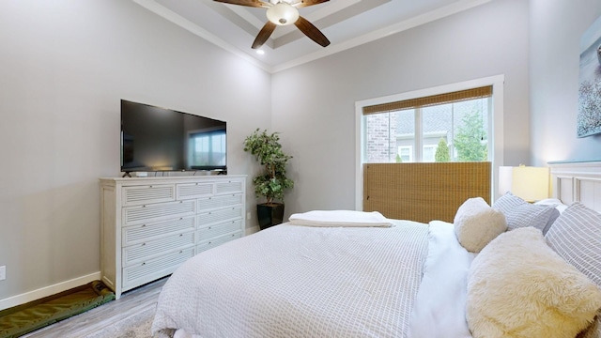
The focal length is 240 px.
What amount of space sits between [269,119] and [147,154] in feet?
7.51

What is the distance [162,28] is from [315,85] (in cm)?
221

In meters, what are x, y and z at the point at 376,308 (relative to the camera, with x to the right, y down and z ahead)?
(0.27, 0.50, 0.85)

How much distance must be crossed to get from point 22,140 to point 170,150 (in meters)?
1.11

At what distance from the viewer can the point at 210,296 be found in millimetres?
1085

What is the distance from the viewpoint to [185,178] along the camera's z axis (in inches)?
103

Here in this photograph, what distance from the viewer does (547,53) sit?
1.95 metres

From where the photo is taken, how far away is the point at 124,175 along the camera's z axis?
245 centimetres

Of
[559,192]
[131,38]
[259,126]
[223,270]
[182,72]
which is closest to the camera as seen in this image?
[223,270]

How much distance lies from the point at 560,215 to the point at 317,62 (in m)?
3.53

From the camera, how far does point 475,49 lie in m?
2.68

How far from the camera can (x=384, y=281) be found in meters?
1.04

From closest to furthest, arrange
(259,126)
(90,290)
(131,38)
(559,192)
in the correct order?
(559,192) → (90,290) → (131,38) → (259,126)

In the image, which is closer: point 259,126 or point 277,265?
point 277,265

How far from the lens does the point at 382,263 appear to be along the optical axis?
48.4 inches

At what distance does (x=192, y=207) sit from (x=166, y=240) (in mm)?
419

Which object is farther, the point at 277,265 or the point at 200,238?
the point at 200,238

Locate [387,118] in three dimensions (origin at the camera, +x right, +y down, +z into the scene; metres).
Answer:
(1.24, -0.72, 3.38)

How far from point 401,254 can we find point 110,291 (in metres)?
2.55

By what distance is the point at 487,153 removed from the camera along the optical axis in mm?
2699

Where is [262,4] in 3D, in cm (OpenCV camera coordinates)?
(-34, -149, 214)

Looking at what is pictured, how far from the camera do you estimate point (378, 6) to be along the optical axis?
9.23 ft
